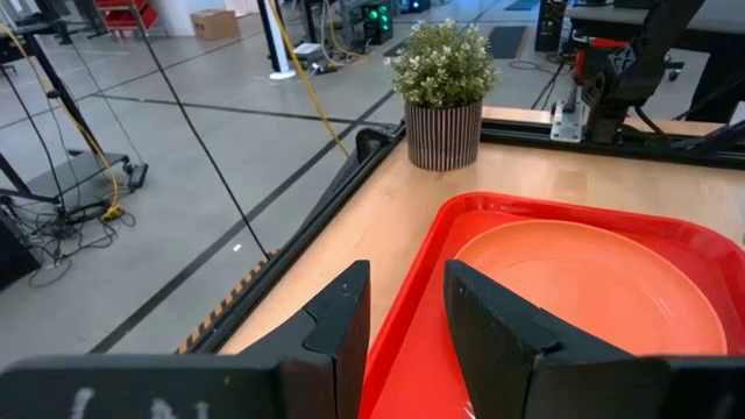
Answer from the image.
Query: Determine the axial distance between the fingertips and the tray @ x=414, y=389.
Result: Looks like 0.185 meters.
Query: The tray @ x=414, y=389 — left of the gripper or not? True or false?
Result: False
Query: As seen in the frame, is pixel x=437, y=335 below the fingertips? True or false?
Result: True.
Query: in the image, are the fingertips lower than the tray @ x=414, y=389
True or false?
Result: False.
